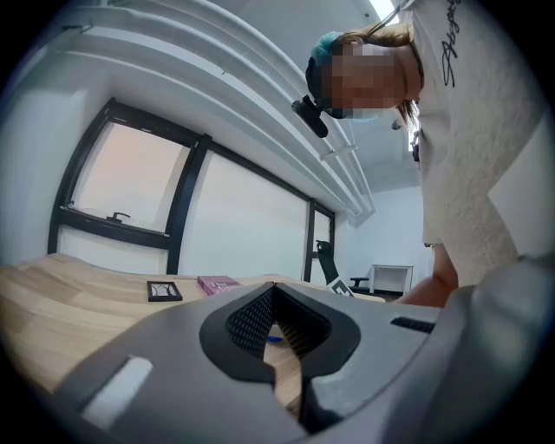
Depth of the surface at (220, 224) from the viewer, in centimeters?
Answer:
110.9 centimeters
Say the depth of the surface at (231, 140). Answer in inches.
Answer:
40.3 inches
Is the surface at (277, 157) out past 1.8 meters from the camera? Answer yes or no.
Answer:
No
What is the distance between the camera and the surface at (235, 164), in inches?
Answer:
49.2 inches
